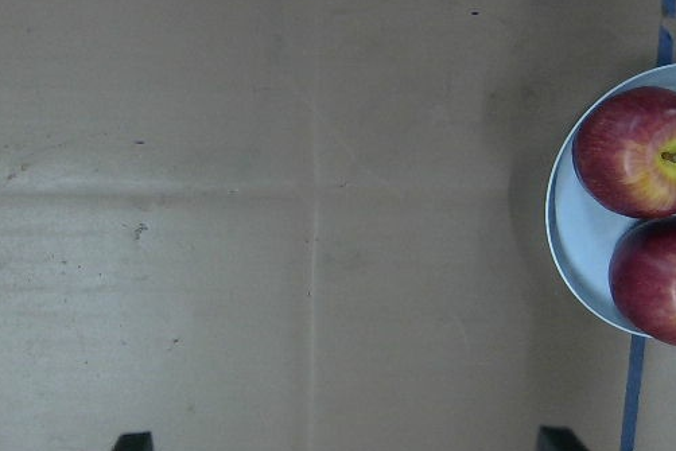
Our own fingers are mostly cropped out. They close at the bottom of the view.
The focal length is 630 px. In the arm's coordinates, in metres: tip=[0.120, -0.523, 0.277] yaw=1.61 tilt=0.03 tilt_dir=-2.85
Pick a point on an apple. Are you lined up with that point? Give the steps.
Apple: pixel (649, 144)
Where the gripper would land: (316, 271)
Gap right in the picture ≈ 0.188 m
Gap up in the picture ≈ 0.080 m
Picture right, in the arm's axes = (cos(yaw), sin(yaw)) = (cos(1.61), sin(1.61)) = (-0.039, 0.999)
Picture up, in the arm's axes = (-sin(yaw), cos(yaw)) = (-0.999, -0.039)
Move = gap right × picture right + gap up × picture up = 0.188 × (-0.039, 0.999) + 0.080 × (-0.999, -0.039) = (-0.087, 0.185) m
New position = tip + move = (0.120, -0.523) + (-0.087, 0.185) = (0.033, -0.338) m
Distance to move = √((-0.087)² + 0.185²) = 0.204 m
Lined up (within 0.02 m)? 0.204 ≥ 0.02, so no
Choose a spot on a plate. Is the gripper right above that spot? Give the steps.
Plate: pixel (583, 232)
Where the gripper would land: (316, 271)
Gap right in the picture ≈ 0.179 m
Gap up in the picture ≈ 0.024 m
Picture right, in the arm's axes = (cos(yaw), sin(yaw)) = (cos(1.61), sin(1.61)) = (-0.039, 0.999)
Picture up, in the arm's axes = (-sin(yaw), cos(yaw)) = (-0.999, -0.039)
Move = gap right × picture right + gap up × picture up = 0.179 × (-0.039, 0.999) + 0.024 × (-0.999, -0.039) = (-0.031, 0.178) m
New position = tip + move = (0.120, -0.523) + (-0.031, 0.178) = (0.089, -0.345) m
Distance to move = √((-0.031)² + 0.178²) = 0.181 m
Lined up (within 0.02 m)? 0.181 ≥ 0.02, so no
